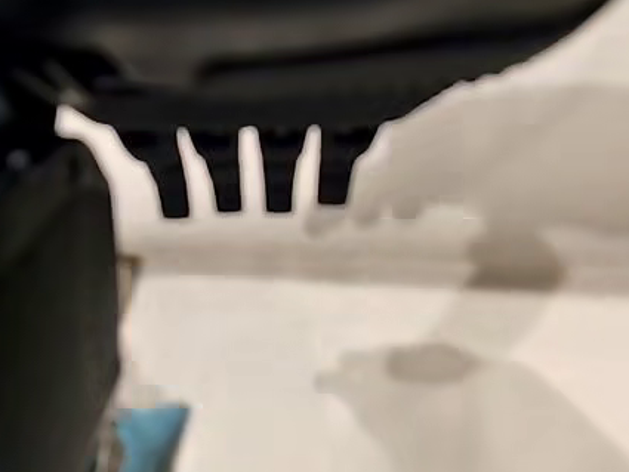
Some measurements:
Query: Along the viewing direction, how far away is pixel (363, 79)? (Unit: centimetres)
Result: Its depth is about 6.2 centimetres.
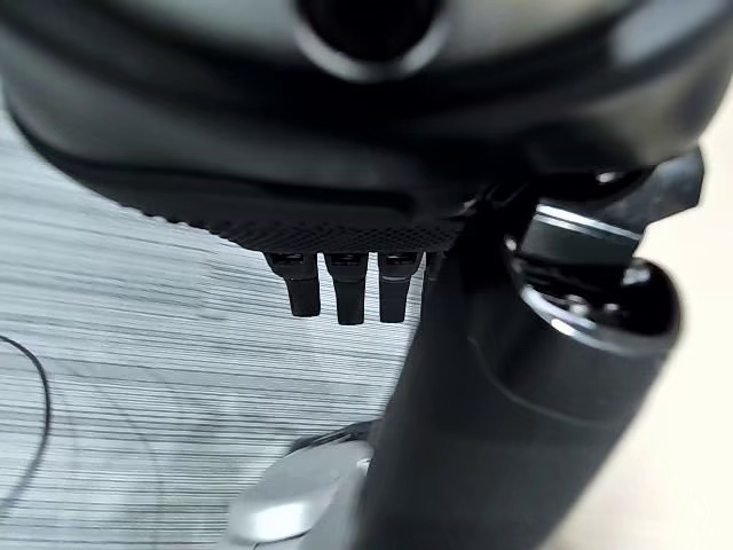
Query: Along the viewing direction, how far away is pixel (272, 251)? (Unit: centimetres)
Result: Its depth is about 8.9 centimetres.
